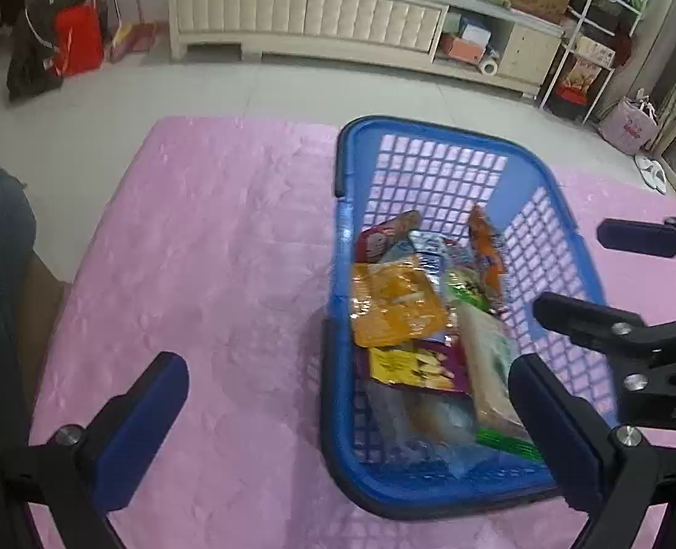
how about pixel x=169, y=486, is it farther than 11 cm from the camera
Yes
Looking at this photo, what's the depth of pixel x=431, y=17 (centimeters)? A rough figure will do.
Roughly 118 cm.
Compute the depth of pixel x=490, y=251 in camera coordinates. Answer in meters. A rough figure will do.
I'd estimate 0.29 m.
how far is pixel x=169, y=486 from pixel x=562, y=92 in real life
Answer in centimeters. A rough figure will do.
I get 188 cm.
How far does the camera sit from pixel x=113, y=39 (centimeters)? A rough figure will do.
121 cm.
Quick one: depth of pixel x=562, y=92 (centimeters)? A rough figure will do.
Estimated at 135 cm.
